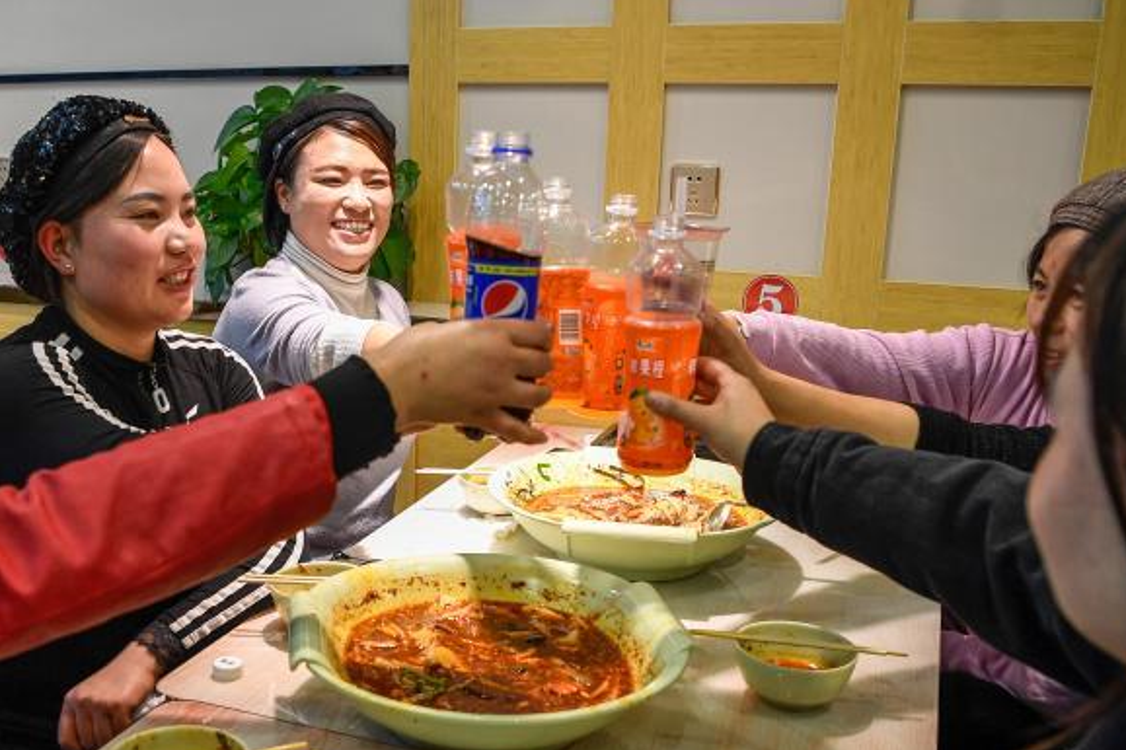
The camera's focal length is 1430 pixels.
further back: the white ceramic bowl near (497, 585) or the black knit hat near (53, 164) = the black knit hat
distance between the large bowl of red soup near (489, 647) and the black knit hat near (53, 164) = 2.6 ft
the large bowl of red soup near (489, 647) depth value = 4.2 ft
